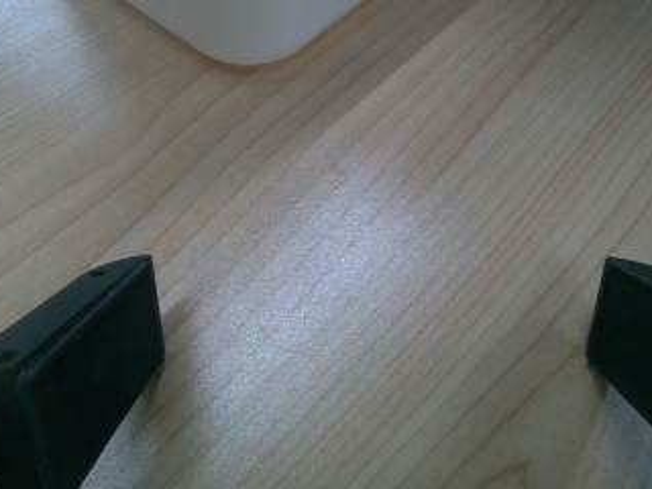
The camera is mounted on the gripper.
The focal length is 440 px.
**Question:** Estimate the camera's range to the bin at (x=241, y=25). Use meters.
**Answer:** 0.122 m

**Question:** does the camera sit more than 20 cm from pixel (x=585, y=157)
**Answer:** No

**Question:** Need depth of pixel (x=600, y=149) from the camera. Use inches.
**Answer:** 4.8 in

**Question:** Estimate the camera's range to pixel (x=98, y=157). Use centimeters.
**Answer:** 12.5 cm

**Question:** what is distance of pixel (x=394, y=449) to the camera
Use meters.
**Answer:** 0.090 m

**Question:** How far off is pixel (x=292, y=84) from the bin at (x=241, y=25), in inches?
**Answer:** 0.9 in

